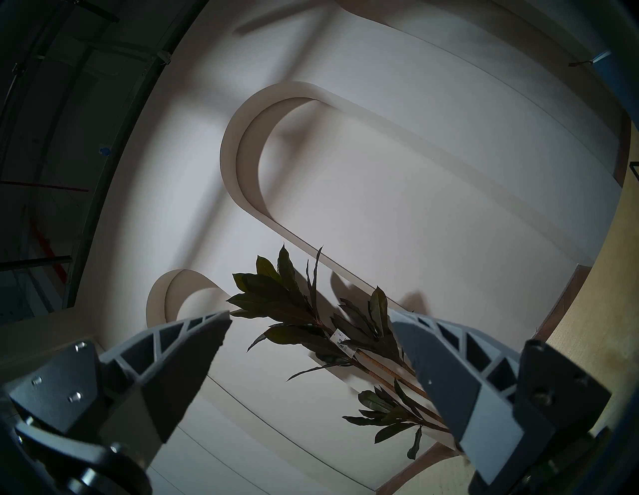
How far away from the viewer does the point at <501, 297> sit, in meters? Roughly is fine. 1.23 meters
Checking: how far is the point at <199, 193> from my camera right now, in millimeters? 1455 millimeters
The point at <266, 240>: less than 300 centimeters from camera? Yes
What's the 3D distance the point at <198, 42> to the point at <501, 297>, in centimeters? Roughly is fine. 252 centimeters
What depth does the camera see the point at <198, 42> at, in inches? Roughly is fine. 56 inches
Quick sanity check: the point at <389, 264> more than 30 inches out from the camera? Yes
